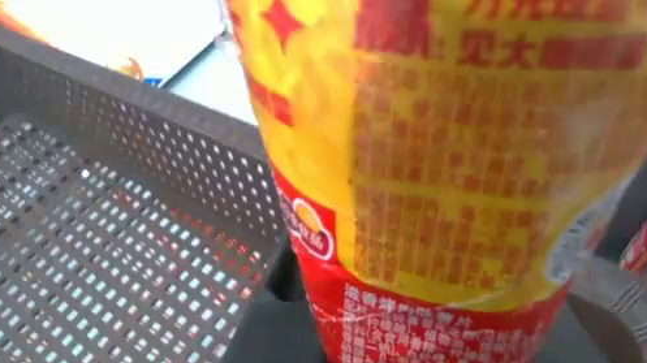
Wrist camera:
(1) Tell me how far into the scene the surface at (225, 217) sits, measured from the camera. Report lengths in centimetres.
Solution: 29.6 centimetres, roughly.
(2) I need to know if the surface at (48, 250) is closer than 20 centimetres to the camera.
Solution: no
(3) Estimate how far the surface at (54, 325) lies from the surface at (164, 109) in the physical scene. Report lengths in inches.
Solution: They're about 6.1 inches apart.
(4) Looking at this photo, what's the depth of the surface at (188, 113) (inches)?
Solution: I'd estimate 10.7 inches.
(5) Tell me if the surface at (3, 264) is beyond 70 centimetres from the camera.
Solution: no
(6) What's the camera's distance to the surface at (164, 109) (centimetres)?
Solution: Close to 27.5 centimetres.
